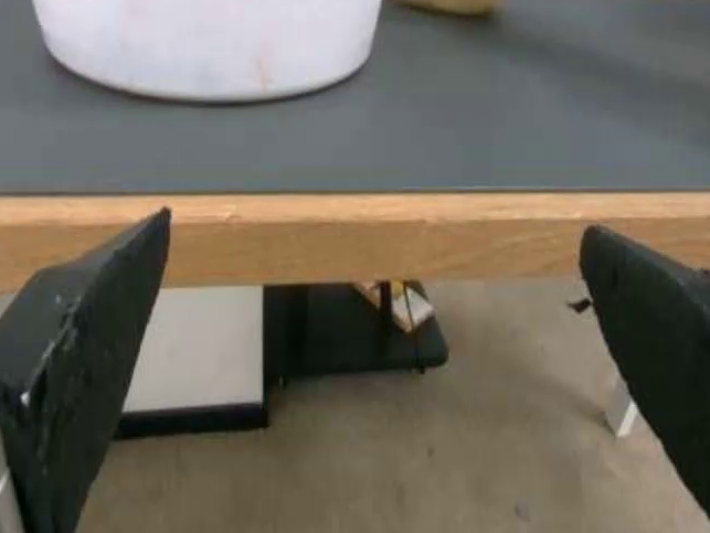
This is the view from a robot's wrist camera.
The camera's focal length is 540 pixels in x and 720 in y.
- Quick check: how far is point (x=473, y=401) from point (x=189, y=10) (mm)?
= 1131
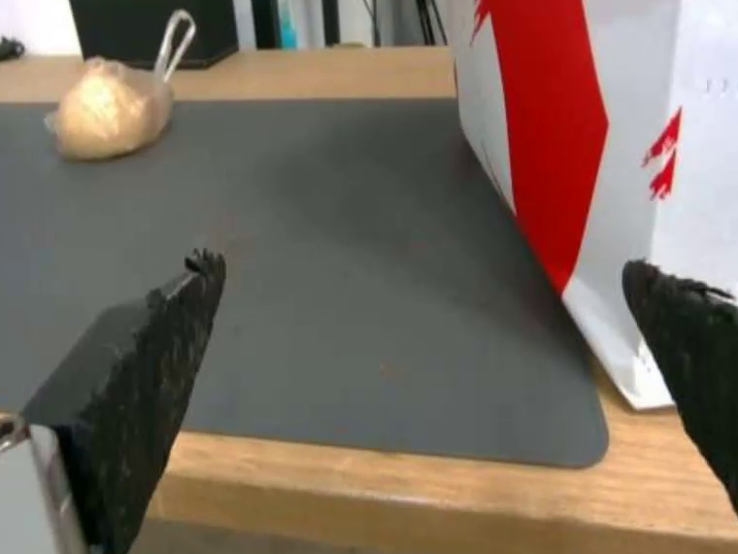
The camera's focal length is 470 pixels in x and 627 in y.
- Quick check: how far is point (x=117, y=278) from point (x=362, y=327) (mm)?
= 169
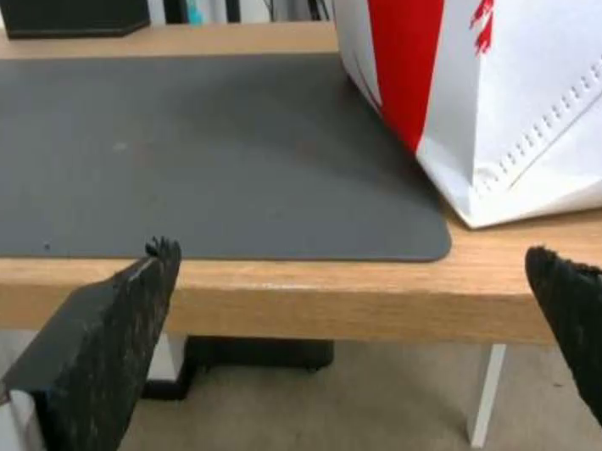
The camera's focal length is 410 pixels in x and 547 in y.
- Quick check: how far is point (x=350, y=135) from point (x=160, y=440) (mm)?
= 954
